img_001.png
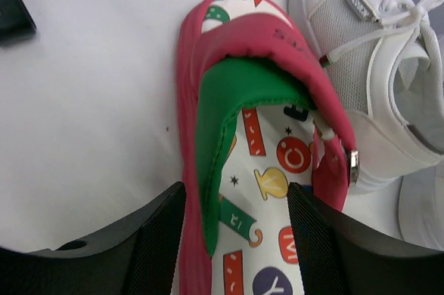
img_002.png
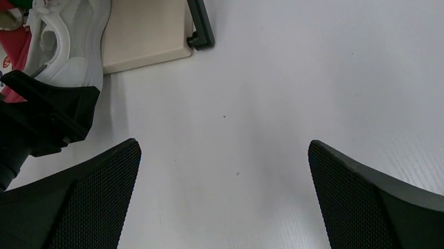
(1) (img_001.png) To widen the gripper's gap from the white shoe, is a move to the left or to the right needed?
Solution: left
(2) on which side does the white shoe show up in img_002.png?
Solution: left
